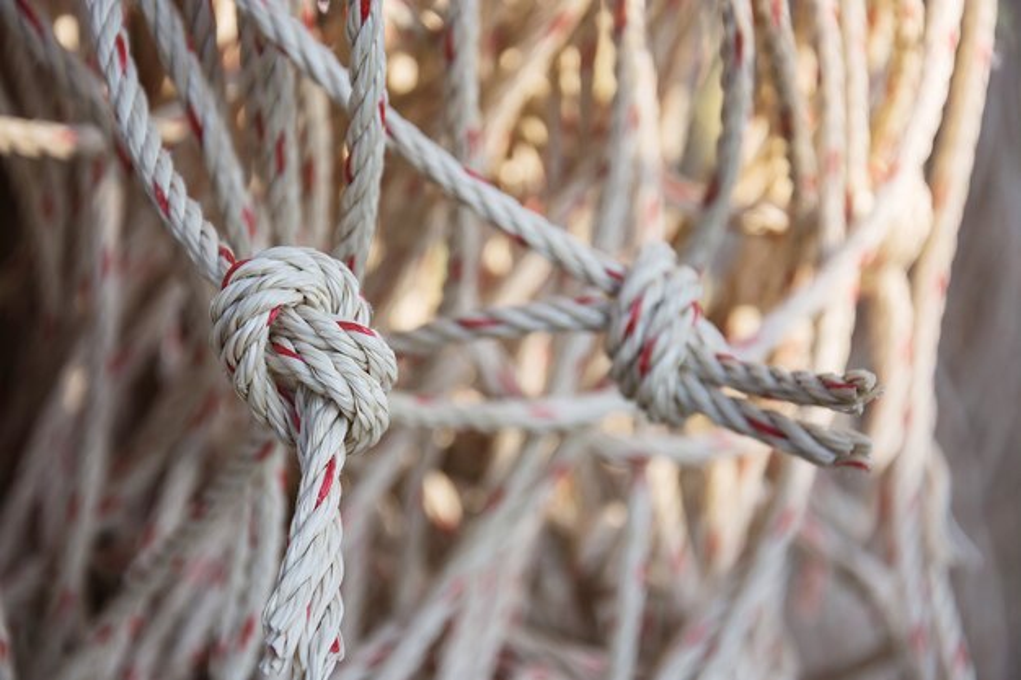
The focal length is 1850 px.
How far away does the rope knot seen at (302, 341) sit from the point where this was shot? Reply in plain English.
The camera is separated from the rope knot seen at (302, 341) by 16.1 inches.
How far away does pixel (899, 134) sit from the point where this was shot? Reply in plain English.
The camera is separated from pixel (899, 134) by 23.2 inches.
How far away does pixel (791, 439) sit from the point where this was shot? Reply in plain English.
The camera is separated from pixel (791, 439) by 18.2 inches.
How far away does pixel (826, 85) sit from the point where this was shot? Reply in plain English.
The camera is separated from pixel (826, 85) by 21.8 inches.
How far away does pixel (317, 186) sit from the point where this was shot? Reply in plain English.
The camera is separated from pixel (317, 186) by 21.3 inches.
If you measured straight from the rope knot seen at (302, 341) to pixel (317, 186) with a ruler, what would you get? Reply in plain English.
The direct distance between the rope knot seen at (302, 341) and pixel (317, 186) works out to 5.5 inches.
